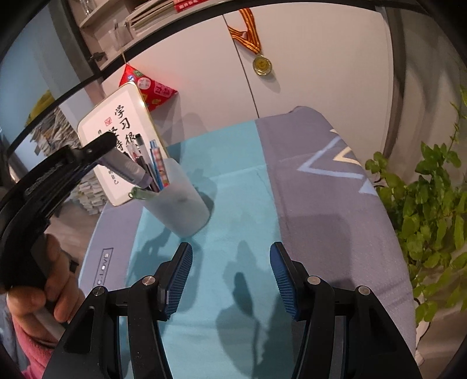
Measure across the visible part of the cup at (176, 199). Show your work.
Physical size ≈ 6.5 cm
Opposite edges: (157, 219), (192, 184)
Size in the image = √((192 − 157)² + (219 − 184)²) = 49 px
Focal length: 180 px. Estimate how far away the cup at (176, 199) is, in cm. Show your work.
Depth = focal length × physical size / size in the image = 180 × 6.5 / 49 = 23.9 cm
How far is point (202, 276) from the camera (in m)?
0.213
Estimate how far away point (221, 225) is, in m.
0.254
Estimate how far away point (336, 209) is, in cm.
20.8
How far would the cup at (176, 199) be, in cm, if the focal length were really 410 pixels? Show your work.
Depth = focal length × physical size / size in the image = 410 × 6.5 / 49 = 54.4 cm
